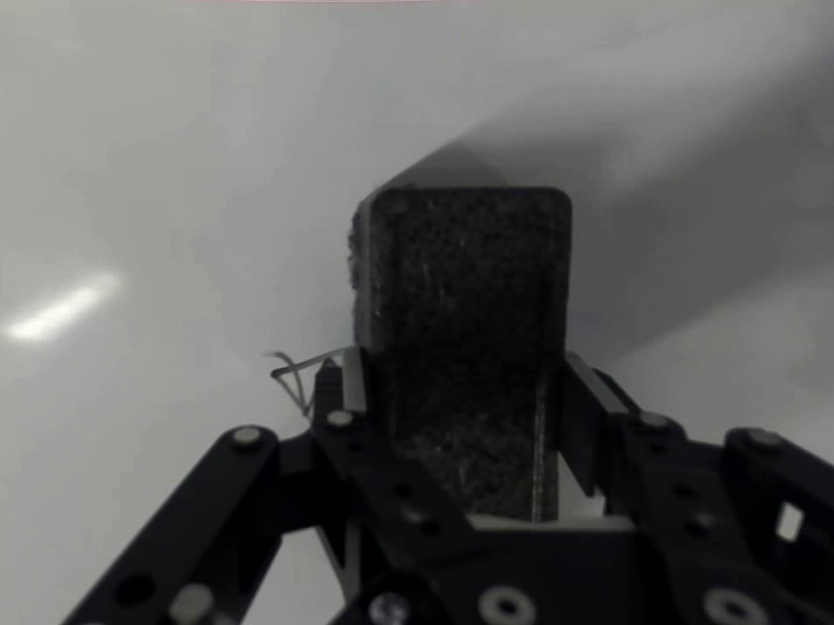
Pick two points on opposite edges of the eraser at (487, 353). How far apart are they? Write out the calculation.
True span ≈ 4.9 cm
Opposite edges: (368, 353), (561, 354)
Apparent span = sqrt((561 - 368)^2 + (354 - 353)^2) = 193 px
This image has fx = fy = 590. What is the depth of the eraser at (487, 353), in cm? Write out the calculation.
Depth = focal length * true span / apparent span = 590 * 4.9 / 193 = 15.0 cm
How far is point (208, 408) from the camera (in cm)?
20.6
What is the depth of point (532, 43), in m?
0.177
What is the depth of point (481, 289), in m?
0.148
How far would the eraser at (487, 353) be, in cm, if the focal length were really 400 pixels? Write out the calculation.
Depth = focal length * true span / apparent span = 400 * 4.9 / 193 = 10.2 cm
